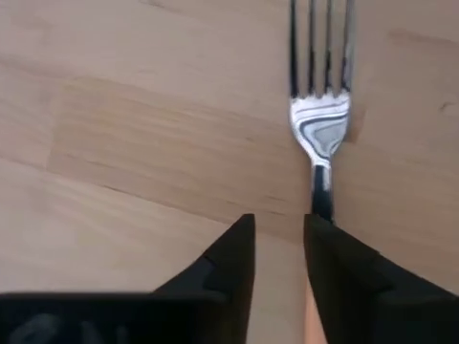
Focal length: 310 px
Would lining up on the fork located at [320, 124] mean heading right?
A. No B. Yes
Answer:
B
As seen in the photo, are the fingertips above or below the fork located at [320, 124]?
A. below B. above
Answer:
A
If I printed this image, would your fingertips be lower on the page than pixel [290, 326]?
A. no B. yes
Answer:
A
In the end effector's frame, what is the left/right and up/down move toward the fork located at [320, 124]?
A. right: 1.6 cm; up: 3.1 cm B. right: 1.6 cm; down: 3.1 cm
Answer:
A
